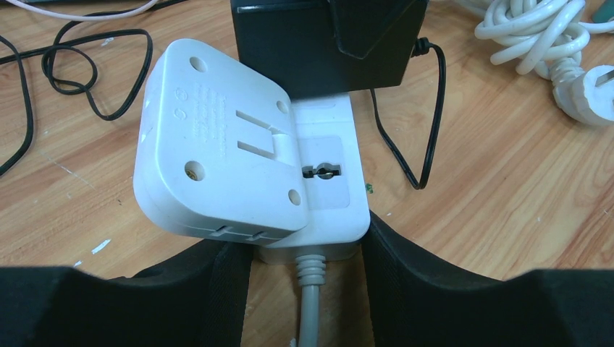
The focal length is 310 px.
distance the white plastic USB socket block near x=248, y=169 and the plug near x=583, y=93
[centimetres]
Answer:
about 19.7 cm
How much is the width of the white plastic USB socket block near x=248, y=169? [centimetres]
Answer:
about 8.3 cm
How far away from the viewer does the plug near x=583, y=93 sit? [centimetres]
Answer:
about 17.8 cm
